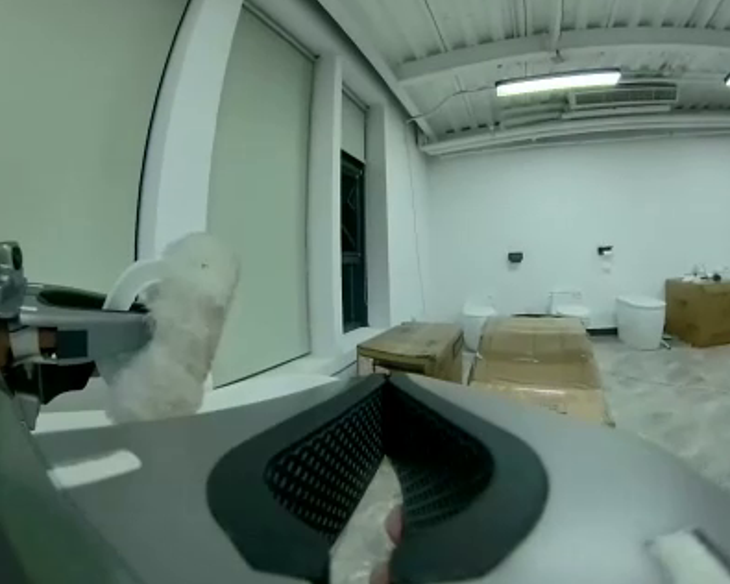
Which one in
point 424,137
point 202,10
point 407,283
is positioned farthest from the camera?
point 424,137

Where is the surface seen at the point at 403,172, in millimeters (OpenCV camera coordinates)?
(381, -1189, 2601)

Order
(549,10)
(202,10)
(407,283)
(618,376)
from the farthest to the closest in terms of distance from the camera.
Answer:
(407,283) → (618,376) → (549,10) → (202,10)

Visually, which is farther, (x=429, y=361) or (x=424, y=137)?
(x=424, y=137)

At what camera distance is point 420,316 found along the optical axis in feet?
9.80

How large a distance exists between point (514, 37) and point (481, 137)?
1.26 meters

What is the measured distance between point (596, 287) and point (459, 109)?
2601mm

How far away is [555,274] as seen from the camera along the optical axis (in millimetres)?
2792

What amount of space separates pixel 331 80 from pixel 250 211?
108.6cm

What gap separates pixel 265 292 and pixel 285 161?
761mm

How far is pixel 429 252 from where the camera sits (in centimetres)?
325.6

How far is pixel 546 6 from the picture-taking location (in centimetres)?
108.3

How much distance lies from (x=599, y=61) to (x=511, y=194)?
172.6 centimetres

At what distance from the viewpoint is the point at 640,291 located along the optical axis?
2.33m

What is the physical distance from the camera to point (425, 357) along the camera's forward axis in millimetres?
1364

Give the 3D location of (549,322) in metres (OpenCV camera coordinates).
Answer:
(0.953, 0.188, 1.292)

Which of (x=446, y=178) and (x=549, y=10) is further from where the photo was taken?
(x=446, y=178)

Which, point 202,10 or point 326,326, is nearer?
point 202,10

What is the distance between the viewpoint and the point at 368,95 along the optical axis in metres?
2.09

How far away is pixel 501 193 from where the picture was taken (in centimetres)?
296.0

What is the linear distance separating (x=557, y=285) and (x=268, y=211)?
10.070ft

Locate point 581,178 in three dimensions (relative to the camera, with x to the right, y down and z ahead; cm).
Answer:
(249.0, -123.1, 248.7)

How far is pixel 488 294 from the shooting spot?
3.17 meters
